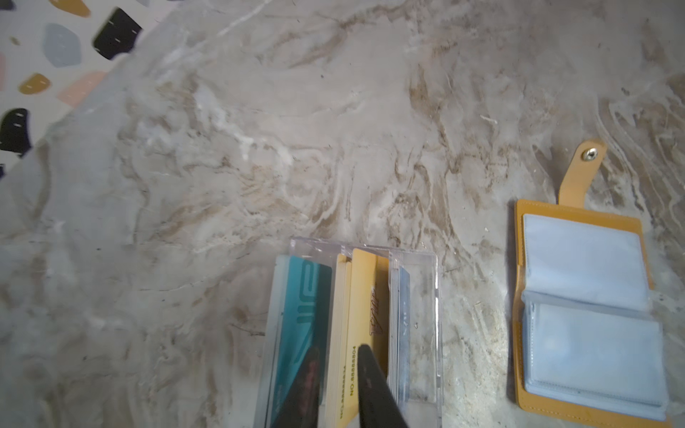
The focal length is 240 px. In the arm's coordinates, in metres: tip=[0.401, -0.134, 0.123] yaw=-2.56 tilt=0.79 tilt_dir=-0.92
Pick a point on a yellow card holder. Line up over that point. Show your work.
Yellow card holder: pixel (590, 152)
Spot straight below the gripper: (341, 347)
Gap right in the picture ~ 0.212 m
Gap up in the picture ~ 0.136 m
Picture right, in the arm's axes = (cos(yaw), sin(yaw)) = (cos(-2.56), sin(-2.56)) = (-0.836, -0.549)
Picture up, in the arm's axes = (-sin(yaw), cos(yaw)) = (0.549, -0.836)
Move = gap right * picture right + gap up * picture up = 0.212 * (-0.836, -0.549) + 0.136 * (0.549, -0.836) = (-0.103, -0.230) m
Goal = tip + move = (0.401, -0.134) + (-0.103, -0.230) = (0.298, -0.364) m
Distance to move = sqrt((-0.103)**2 + (-0.230)**2) = 0.252 m
Lined up already (within 0.02 m)? 0.252 >= 0.02, so no
